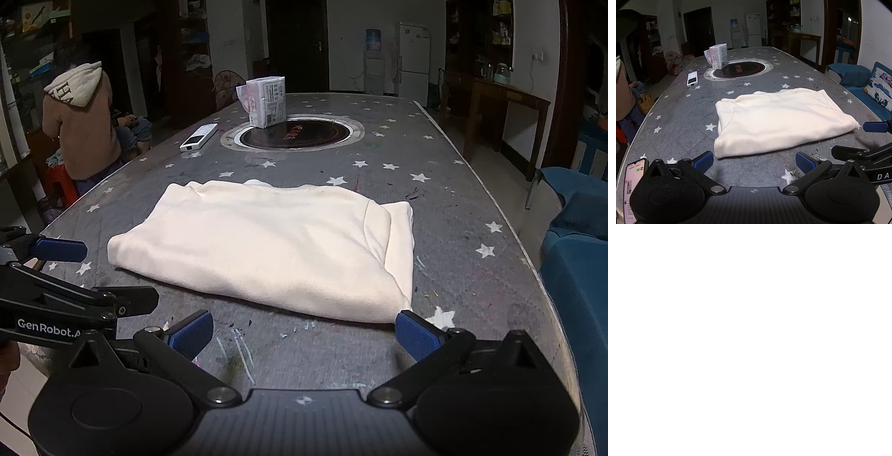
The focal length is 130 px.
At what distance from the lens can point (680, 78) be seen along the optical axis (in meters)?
0.542

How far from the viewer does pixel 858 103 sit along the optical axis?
297 mm

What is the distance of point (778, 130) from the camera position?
20.4cm

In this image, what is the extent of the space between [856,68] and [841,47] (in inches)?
72.86

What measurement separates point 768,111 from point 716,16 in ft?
16.456

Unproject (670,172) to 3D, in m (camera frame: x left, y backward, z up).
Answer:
(0.056, -0.066, -0.034)

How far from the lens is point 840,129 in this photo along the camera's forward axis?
0.660 feet

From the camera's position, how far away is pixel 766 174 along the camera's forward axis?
0.574ft

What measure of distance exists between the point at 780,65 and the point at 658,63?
398.6 centimetres

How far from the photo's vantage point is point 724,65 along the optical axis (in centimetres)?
59.2

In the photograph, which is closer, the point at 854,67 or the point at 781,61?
the point at 781,61

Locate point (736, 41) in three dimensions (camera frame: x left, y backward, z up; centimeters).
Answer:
(65.4, -403.0, 290.9)

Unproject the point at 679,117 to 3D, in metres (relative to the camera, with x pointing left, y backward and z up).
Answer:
(0.198, -0.293, 0.010)

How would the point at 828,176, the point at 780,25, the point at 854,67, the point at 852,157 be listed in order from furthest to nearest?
the point at 780,25, the point at 854,67, the point at 852,157, the point at 828,176

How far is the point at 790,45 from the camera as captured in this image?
1911 mm

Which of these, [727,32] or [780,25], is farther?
[727,32]

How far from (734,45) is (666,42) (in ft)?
8.071

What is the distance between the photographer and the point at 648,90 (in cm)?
246.9

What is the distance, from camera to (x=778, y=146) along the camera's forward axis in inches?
7.71

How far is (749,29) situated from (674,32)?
252.0cm

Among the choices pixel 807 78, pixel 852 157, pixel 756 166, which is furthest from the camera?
pixel 807 78

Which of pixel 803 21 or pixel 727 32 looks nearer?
pixel 803 21

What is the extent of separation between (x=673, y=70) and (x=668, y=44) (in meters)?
1.065
